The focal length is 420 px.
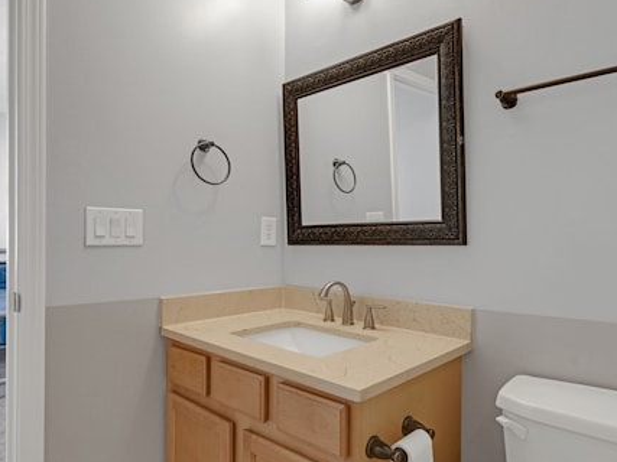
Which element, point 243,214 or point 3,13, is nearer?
point 243,214

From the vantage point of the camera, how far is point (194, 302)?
5.36 ft

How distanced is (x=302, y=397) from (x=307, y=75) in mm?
1293

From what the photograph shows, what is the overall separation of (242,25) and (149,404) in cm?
151

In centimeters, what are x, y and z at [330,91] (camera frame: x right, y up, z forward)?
(10, 55, 170)

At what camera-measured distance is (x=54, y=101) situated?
4.56 ft

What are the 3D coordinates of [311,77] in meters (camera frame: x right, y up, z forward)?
(0.02, 0.63, 1.76)

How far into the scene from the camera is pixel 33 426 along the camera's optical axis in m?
1.34

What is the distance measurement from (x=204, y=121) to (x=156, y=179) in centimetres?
30

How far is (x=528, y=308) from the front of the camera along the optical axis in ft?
3.68

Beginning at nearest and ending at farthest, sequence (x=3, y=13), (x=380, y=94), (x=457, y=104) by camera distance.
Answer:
(x=457, y=104), (x=380, y=94), (x=3, y=13)

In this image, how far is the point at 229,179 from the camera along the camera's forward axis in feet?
5.75

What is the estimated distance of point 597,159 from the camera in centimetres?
99

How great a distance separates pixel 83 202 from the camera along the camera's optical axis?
1429mm

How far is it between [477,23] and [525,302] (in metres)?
0.86

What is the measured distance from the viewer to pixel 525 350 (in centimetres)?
112

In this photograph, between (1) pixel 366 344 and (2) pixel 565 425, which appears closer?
(2) pixel 565 425

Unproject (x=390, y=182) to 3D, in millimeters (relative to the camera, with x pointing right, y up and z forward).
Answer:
(301, 173, 1489)

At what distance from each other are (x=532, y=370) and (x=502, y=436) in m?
0.23

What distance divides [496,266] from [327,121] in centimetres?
90

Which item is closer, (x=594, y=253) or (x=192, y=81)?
(x=594, y=253)

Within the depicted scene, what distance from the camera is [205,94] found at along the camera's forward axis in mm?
1700

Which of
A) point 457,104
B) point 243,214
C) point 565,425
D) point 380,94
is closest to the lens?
point 565,425
